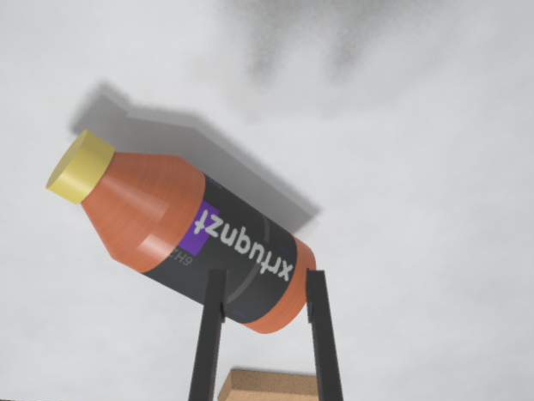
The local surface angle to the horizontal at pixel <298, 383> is 90°.
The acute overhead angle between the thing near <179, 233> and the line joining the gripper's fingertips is 44°.
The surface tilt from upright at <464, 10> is 90°.
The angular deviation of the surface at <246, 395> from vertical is 88°.
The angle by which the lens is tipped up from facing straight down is 38°.
